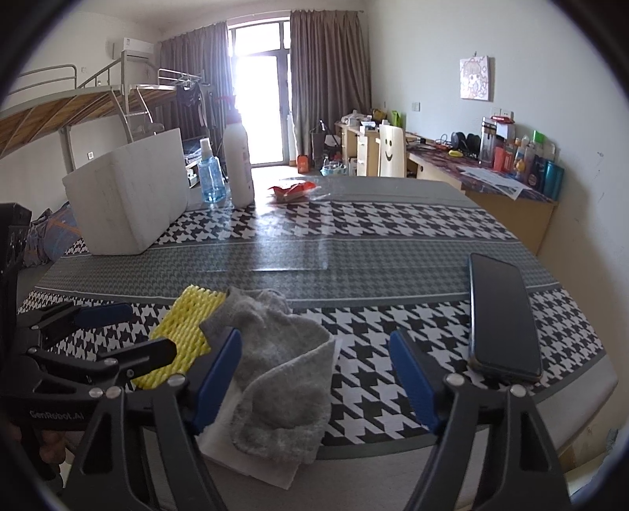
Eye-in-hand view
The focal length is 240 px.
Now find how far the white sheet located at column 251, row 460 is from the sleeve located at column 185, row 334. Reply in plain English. Somewhere around 0.105 m.
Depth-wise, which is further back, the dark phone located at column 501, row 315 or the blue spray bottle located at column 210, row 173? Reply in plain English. The blue spray bottle, I'd say.
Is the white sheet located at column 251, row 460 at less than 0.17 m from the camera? yes
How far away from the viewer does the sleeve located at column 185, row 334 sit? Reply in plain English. 0.161 m.
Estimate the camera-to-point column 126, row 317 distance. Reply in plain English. About 0.164 m from the camera.
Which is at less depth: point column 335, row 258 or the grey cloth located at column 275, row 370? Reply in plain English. I'd say the grey cloth located at column 275, row 370.
